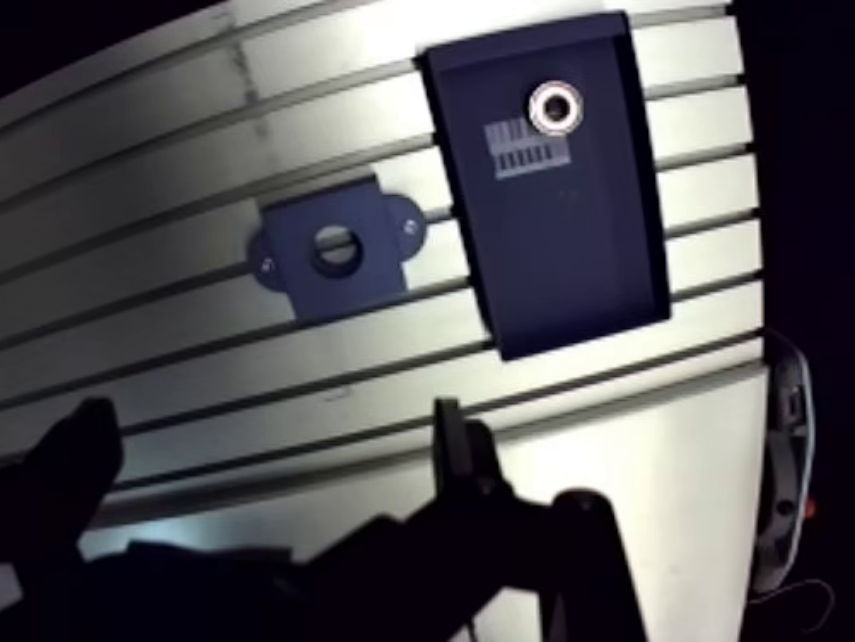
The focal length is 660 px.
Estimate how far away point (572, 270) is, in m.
0.433
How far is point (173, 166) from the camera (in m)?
0.404
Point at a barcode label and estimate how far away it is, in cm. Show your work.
Position in the image: (524, 152)
Edges: (521, 117), (533, 171)
Size in the image = sqrt((533 - 521)^2 + (171 - 117)^2) = 55 px
Real size: about 3.5 cm
Distance = focal length * real size / size in the image = 660 * 3.5 / 55 = 42.0 cm
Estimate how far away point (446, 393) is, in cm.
47.8
